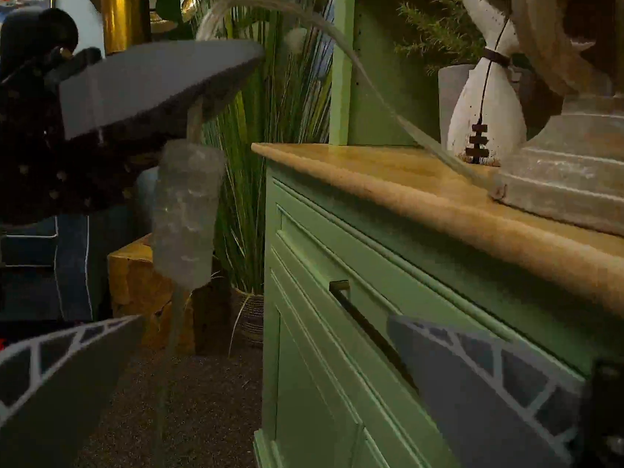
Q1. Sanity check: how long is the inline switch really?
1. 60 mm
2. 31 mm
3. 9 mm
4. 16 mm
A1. 1

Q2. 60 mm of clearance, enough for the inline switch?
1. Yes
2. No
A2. 1

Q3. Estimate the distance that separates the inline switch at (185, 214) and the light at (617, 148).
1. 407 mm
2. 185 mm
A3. 2

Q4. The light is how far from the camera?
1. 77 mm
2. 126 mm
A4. 2

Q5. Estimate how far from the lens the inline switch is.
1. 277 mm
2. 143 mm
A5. 2

